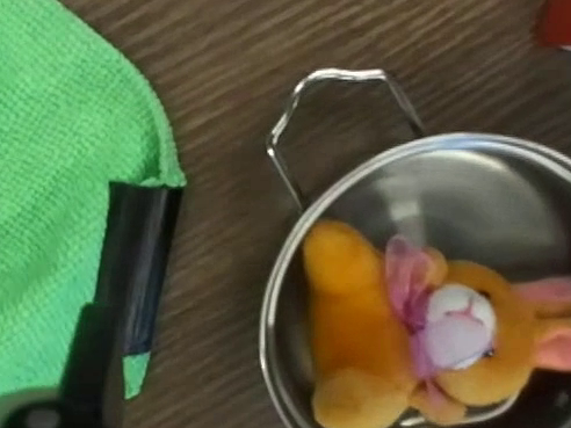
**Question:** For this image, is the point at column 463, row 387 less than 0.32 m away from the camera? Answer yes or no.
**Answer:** yes

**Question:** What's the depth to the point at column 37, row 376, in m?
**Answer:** about 0.223 m

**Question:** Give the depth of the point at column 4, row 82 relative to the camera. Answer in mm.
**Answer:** about 214 mm

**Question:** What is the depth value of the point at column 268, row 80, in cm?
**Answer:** about 22.3 cm

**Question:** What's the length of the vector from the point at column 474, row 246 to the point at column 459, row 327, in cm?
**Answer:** about 4.3 cm

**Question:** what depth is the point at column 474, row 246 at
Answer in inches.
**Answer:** about 8.8 in

